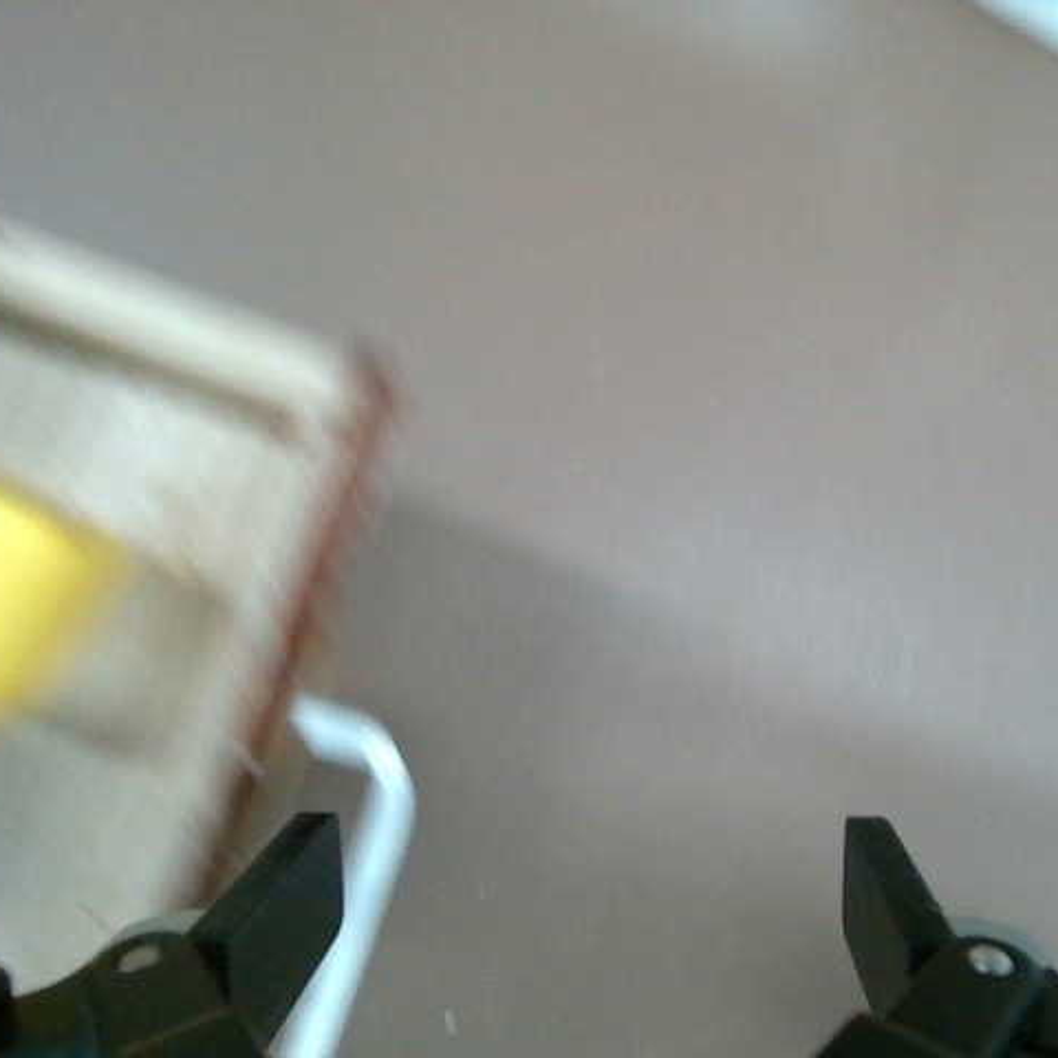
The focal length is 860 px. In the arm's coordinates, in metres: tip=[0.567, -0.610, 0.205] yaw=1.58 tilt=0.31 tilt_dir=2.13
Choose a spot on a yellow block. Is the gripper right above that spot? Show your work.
Yellow block: pixel (25, 574)
Going straight down, the gripper lands at: (495, 722)
Gap right in the image ~ -0.105 m
Gap up in the image ~ 0.057 m
Image right, in the arm's axes = (cos(yaw), sin(yaw)) = (cos(1.58), sin(1.58)) = (-0.009, 1.000)
Image up, in the arm's axes = (-sin(yaw), cos(yaw)) = (-1.000, -0.009)
Move = gap right * image right + gap up * image up = -0.105 * (-0.009, 1.000) + 0.057 * (-1.000, -0.009) = (-0.056, -0.106) m
Goal = tip + move = (0.567, -0.610) + (-0.056, -0.106) = (0.511, -0.716) m
Distance to move = sqrt((-0.056)**2 + (-0.106)**2) = 0.120 m
Lined up (within 0.02 m)? 0.120 >= 0.02, so no
